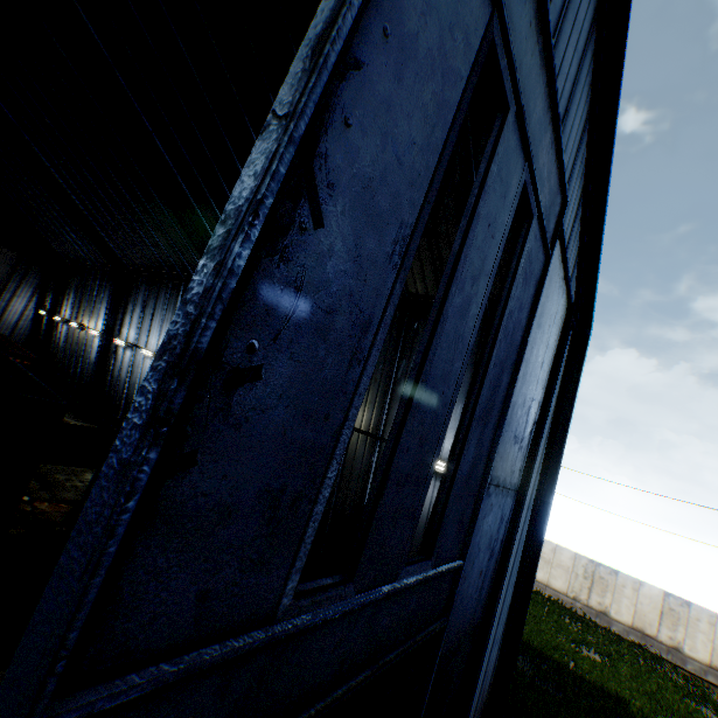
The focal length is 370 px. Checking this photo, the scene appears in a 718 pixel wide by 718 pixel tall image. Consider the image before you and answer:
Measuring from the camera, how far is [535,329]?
21.2ft

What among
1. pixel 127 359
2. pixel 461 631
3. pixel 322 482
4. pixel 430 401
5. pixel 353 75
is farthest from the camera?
pixel 127 359

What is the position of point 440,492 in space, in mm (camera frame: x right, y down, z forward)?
(941, 1527, 4294)

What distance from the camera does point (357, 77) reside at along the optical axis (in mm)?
1778

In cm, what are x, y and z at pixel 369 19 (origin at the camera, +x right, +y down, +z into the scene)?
(5, -163, 177)

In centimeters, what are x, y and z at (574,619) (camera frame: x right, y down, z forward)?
(1387, 1670, 2406)

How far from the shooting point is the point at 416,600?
12.4 ft

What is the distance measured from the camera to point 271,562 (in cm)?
195

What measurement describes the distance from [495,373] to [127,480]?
13.4 ft

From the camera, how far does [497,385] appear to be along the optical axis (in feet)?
15.4

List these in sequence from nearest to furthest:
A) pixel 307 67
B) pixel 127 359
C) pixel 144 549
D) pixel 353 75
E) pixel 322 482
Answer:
pixel 144 549 → pixel 307 67 → pixel 353 75 → pixel 322 482 → pixel 127 359

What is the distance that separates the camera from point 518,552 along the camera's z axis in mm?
9792

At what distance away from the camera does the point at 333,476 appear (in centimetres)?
223

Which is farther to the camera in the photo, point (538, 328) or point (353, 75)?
point (538, 328)

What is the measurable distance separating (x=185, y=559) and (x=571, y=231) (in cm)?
849

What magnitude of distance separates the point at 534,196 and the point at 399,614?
4.72m

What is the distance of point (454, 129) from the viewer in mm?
2599

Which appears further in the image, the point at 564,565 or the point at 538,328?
the point at 564,565

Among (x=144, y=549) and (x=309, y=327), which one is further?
(x=309, y=327)

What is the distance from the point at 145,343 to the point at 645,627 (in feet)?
120

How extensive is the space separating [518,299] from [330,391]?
141 inches

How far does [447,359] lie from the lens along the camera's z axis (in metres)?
3.28

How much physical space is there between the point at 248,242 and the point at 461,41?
7.47ft
